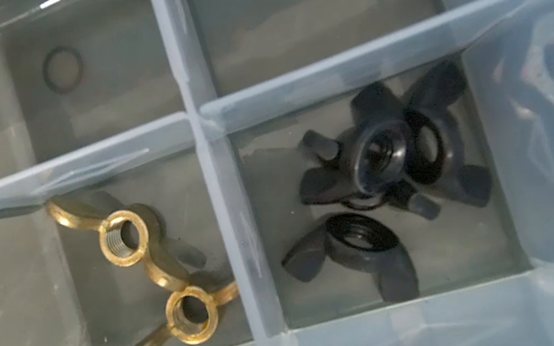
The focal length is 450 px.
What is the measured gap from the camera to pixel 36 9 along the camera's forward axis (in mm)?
149

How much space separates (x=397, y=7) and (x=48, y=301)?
0.142 meters

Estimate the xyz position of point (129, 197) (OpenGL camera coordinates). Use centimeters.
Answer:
(-5.1, -0.8, -15.0)

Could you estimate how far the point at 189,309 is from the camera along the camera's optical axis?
143mm

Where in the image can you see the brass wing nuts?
[156, 285]

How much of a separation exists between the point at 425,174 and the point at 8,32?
0.472 feet

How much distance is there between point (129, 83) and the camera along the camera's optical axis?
0.492 ft

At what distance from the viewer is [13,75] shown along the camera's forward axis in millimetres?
150

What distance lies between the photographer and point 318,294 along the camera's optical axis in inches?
5.82

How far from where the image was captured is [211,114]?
95 mm

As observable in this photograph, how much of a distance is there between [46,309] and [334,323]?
0.093 m

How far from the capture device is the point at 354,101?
14.5cm

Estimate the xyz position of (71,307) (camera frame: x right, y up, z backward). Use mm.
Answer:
(-73, -45, -150)

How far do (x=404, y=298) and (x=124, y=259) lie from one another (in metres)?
0.087

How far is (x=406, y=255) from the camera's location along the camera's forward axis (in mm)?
140
